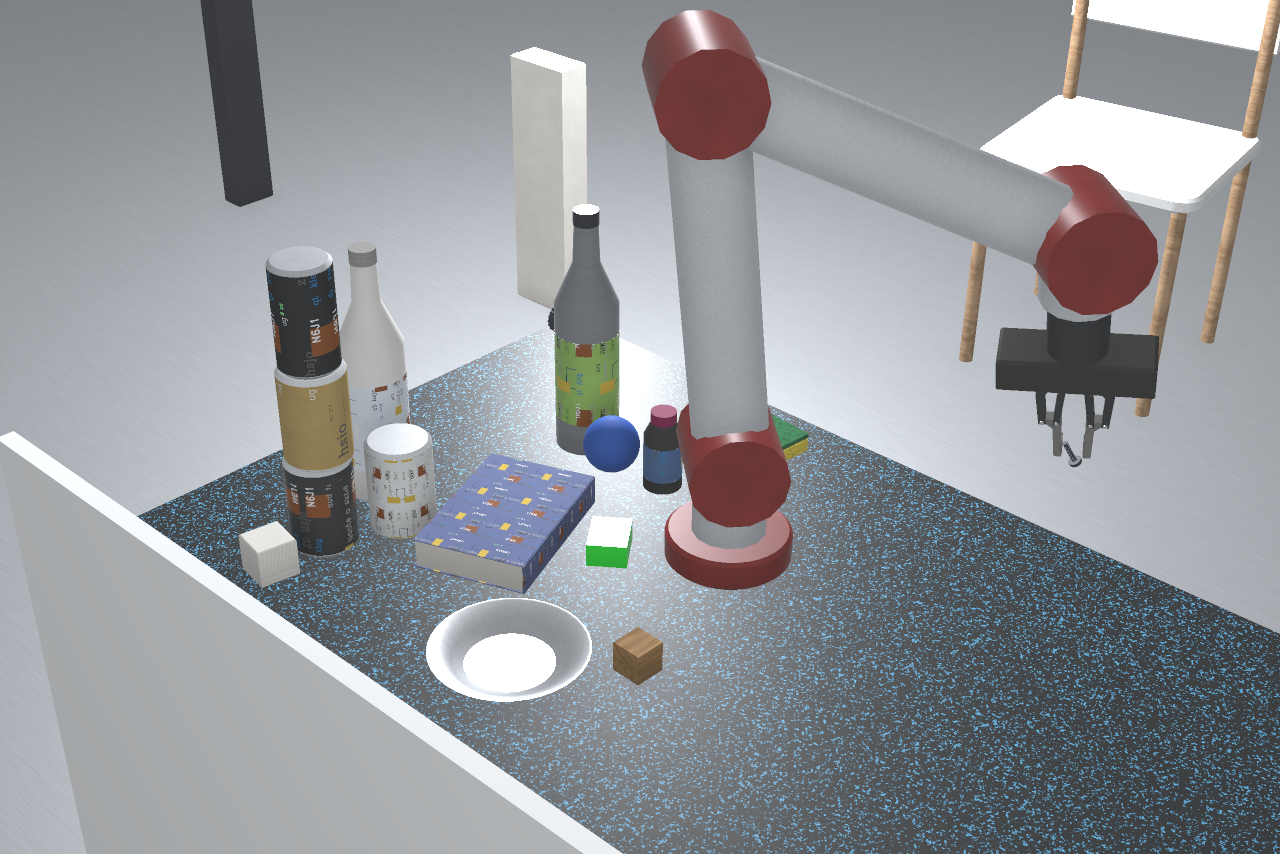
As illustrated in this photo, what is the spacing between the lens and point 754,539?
1788 millimetres

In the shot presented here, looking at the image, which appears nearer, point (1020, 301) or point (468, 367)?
point (468, 367)

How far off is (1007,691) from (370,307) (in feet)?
2.54

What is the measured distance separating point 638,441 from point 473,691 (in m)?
0.45

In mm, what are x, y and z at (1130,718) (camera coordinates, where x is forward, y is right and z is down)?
(1609, 469, 279)

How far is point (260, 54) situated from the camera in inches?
202.09

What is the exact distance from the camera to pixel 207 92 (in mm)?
4840

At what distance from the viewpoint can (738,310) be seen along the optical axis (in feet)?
5.38

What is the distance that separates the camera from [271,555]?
176.2cm

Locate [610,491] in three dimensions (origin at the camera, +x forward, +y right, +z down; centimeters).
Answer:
(194.1, -3.4, 7.4)

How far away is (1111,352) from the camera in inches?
66.60

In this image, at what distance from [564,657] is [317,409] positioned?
0.36 meters

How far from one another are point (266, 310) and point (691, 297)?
7.217ft

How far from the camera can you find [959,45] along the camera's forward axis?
5272 millimetres

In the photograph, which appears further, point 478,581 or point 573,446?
point 573,446

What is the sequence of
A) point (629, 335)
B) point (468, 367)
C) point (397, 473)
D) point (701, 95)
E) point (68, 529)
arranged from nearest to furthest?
point (701, 95) → point (68, 529) → point (397, 473) → point (468, 367) → point (629, 335)

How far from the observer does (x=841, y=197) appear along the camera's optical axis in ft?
13.87
